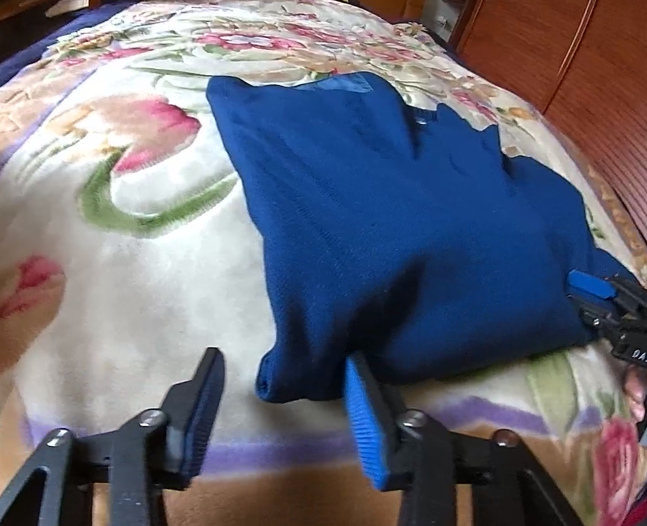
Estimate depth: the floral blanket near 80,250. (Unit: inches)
5.5 in.
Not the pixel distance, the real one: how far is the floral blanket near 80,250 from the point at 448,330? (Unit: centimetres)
19.0 cm.
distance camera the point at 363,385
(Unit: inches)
3.7 in.
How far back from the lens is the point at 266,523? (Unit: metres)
0.089 m.
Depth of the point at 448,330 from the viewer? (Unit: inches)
5.3 in.
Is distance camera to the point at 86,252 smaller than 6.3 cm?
Nope.
